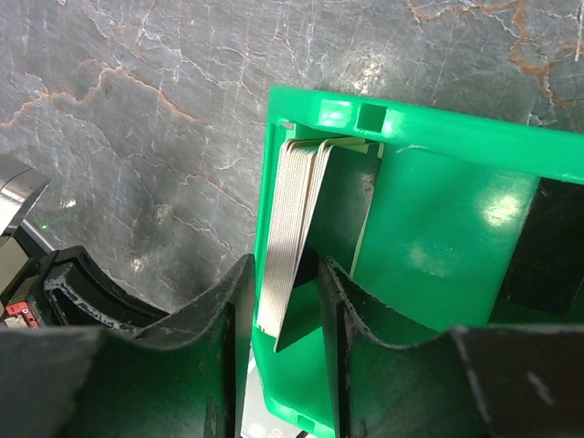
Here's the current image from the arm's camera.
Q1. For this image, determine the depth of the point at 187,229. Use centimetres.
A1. 24

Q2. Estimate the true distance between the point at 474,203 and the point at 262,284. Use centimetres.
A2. 9

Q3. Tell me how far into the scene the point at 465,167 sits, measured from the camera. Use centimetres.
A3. 15

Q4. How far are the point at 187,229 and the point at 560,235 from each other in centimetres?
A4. 20

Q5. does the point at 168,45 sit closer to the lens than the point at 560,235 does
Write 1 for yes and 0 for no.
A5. 0

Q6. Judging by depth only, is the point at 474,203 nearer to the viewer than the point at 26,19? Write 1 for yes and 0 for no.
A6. 1

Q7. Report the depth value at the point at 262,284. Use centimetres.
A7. 14

